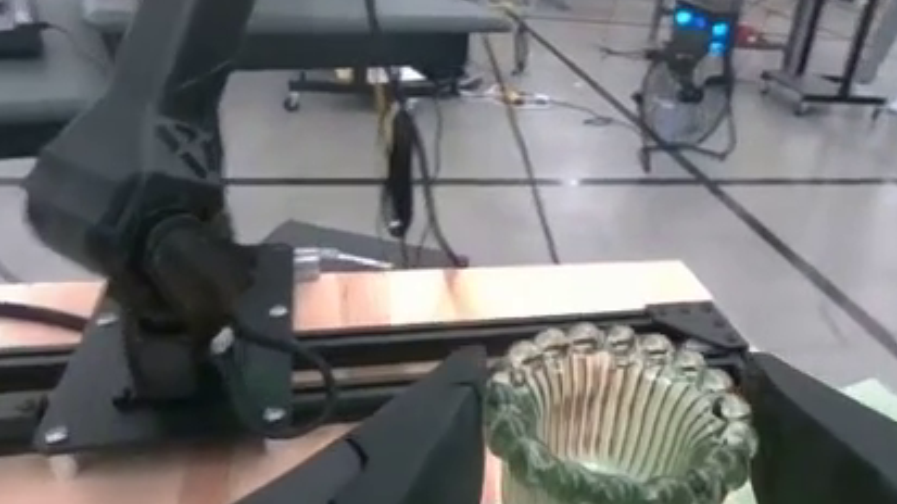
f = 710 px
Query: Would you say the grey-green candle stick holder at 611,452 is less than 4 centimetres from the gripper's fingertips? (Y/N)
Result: Y
